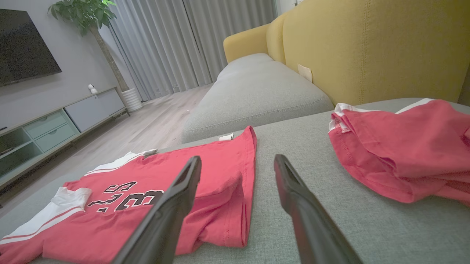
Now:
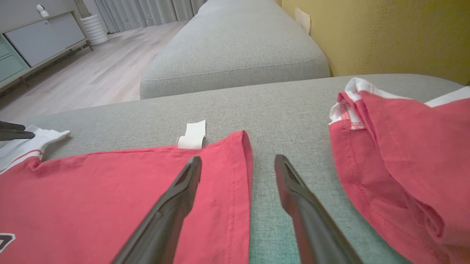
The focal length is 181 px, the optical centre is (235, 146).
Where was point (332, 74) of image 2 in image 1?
hidden
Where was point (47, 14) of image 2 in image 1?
[95, 90]
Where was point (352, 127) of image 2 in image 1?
[342, 131]
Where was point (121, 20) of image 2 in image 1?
[153, 90]
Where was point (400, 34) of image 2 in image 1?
[382, 72]
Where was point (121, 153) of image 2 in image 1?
hidden
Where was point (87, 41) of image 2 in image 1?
[126, 109]
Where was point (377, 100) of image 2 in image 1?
[354, 113]
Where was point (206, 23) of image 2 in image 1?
[227, 85]
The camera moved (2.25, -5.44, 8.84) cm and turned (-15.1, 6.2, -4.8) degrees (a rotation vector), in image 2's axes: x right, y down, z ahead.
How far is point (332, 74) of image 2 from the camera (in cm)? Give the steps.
Match in image 1: hidden, so can't triangulate
Estimated depth ≈ 51.3 cm
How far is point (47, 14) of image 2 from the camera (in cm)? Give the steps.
Match in image 1: (95, 90)
Lens distortion: too large to triangulate
Estimated depth ≈ 210.0 cm
